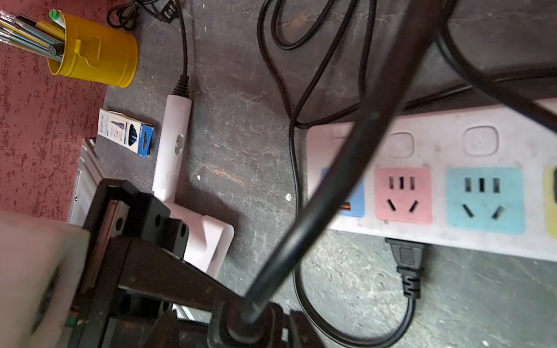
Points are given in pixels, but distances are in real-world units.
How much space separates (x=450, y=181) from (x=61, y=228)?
20.6 cm

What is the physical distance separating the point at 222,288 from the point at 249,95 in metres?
0.240

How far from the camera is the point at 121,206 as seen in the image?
13.9 centimetres

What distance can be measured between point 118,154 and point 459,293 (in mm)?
534

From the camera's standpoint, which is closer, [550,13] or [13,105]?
[550,13]

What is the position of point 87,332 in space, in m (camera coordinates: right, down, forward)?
(-0.078, 0.060, 0.112)

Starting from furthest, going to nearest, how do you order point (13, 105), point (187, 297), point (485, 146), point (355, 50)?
point (13, 105)
point (355, 50)
point (485, 146)
point (187, 297)

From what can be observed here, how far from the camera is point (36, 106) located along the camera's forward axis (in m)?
0.530

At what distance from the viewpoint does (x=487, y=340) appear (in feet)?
0.722

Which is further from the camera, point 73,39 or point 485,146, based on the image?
point 73,39

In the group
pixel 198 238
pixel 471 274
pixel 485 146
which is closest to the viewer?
pixel 485 146

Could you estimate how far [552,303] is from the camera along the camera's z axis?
202 millimetres

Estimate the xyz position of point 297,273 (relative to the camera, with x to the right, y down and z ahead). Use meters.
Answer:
(0.016, 0.090, 0.301)

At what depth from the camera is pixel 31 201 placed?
0.616 m

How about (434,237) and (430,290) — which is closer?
(434,237)

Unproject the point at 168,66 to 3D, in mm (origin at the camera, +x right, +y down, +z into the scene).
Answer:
(-168, -152, 424)

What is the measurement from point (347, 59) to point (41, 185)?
711 mm

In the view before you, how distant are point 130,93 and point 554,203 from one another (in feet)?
1.763

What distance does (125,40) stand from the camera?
0.457 metres

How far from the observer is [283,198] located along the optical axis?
309 mm

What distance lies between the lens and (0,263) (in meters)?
0.053

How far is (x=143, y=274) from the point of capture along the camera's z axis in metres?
0.122

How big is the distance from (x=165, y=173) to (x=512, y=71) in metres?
0.340
